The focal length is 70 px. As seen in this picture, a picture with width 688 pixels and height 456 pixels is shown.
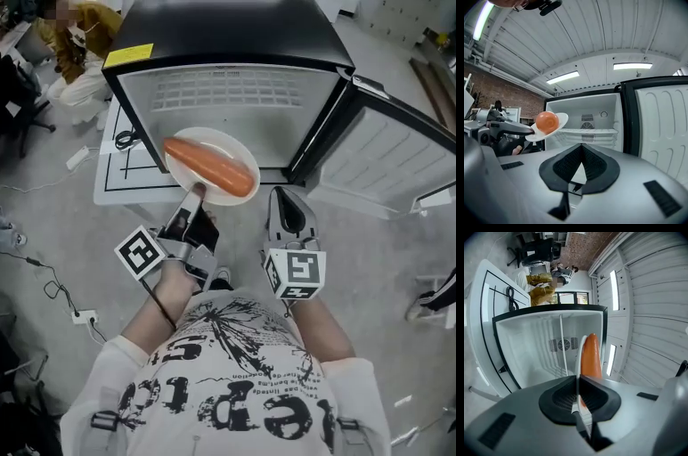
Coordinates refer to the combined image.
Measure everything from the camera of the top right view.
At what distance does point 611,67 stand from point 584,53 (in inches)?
42.27

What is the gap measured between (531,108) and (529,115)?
0.31 metres

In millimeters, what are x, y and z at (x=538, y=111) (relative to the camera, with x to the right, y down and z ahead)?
(-1901, -30, 3106)

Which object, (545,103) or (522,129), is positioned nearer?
(522,129)

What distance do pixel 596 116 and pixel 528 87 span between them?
3.12m

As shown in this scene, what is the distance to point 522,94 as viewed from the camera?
2351mm

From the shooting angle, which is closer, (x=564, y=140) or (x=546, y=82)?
(x=564, y=140)

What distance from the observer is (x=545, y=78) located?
2499mm

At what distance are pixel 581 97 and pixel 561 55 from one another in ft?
6.56

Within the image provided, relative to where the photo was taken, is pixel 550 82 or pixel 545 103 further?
pixel 550 82

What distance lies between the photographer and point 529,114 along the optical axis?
104.42 inches

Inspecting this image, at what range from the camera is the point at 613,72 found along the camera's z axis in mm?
2032

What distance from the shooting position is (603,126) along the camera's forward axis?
1.378 ft

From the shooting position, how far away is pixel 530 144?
5.333 ft

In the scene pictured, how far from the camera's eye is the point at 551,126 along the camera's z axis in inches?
5.19

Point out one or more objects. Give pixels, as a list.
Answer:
- white shelf (588, 130)

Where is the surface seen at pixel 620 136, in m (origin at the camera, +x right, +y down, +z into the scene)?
(0.169, 0.097, 0.216)

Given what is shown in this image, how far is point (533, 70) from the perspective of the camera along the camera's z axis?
1810 mm
